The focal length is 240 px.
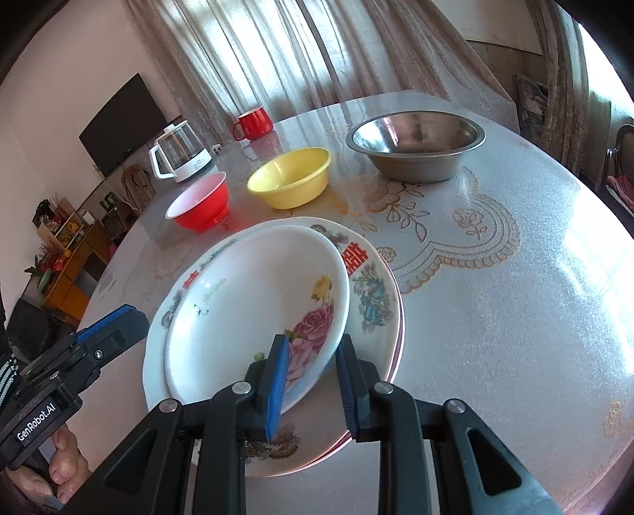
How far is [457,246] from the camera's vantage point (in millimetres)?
177

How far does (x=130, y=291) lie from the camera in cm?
32.6

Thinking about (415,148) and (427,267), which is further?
(415,148)

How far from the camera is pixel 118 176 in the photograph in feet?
5.53

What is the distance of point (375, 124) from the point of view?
0.27 meters

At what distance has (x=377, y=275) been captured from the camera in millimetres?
140

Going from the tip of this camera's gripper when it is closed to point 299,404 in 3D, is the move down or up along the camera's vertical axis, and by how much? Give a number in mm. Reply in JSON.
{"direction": "down", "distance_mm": 27}

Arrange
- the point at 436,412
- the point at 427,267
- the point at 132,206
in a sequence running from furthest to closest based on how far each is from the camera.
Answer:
the point at 132,206 → the point at 427,267 → the point at 436,412

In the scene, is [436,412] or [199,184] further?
[199,184]

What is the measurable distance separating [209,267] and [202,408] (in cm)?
14.8

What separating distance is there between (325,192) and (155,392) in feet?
0.91

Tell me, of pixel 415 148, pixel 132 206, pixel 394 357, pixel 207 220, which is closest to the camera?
pixel 394 357

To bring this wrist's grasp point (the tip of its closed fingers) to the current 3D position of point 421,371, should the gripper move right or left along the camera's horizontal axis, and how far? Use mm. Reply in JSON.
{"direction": "right", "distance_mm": 66}

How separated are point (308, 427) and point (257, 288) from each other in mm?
113

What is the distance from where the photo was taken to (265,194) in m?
0.26

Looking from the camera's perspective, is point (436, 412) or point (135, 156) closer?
point (436, 412)

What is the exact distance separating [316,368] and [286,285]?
78 mm

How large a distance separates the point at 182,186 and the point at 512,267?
0.73 m

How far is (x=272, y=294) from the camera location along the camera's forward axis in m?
0.18

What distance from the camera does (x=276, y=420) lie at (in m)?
0.07

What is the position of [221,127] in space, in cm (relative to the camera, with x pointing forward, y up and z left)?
(151.7, 113.9, 68.8)

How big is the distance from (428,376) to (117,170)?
2699 millimetres

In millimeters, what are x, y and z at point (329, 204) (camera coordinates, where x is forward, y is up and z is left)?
(270, 83, -21)

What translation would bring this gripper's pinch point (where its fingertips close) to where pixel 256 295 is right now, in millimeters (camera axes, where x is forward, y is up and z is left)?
(53, 22, 43)

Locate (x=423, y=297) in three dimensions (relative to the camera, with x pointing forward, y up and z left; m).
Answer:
(0.161, -0.015, -0.081)

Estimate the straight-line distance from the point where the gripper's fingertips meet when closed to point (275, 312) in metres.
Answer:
0.05

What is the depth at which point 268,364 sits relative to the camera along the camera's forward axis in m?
0.09
